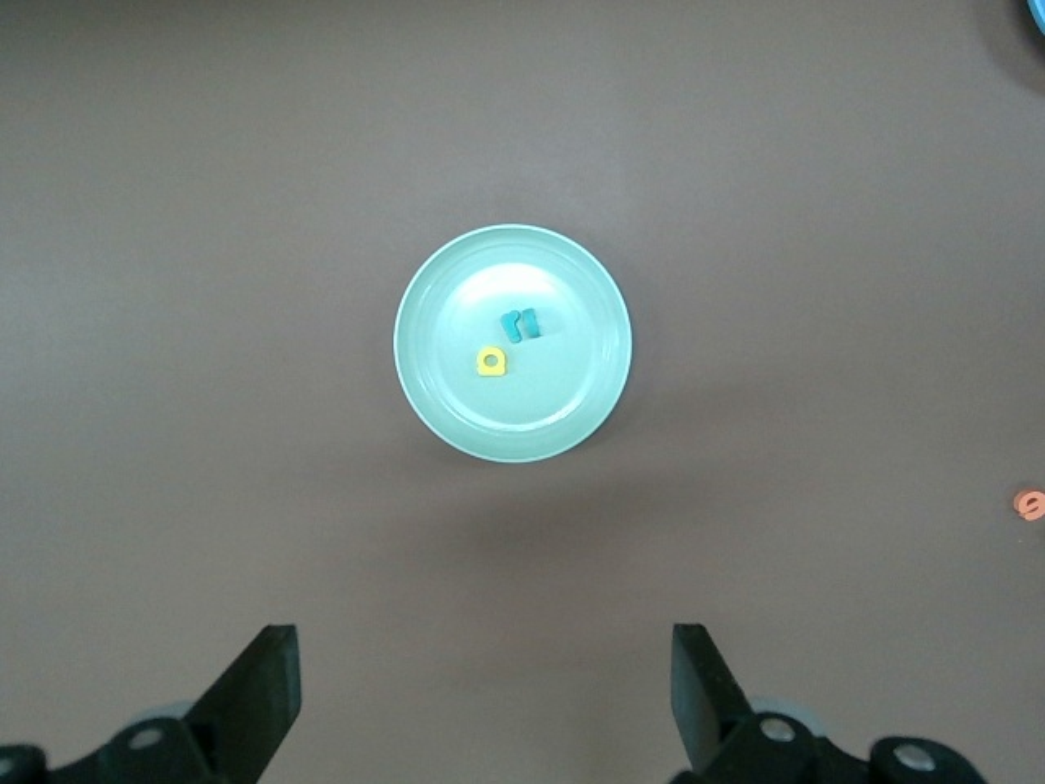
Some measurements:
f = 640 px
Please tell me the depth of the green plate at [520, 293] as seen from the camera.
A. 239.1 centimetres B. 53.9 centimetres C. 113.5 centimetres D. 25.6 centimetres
B
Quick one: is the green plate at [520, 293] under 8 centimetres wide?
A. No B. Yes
A
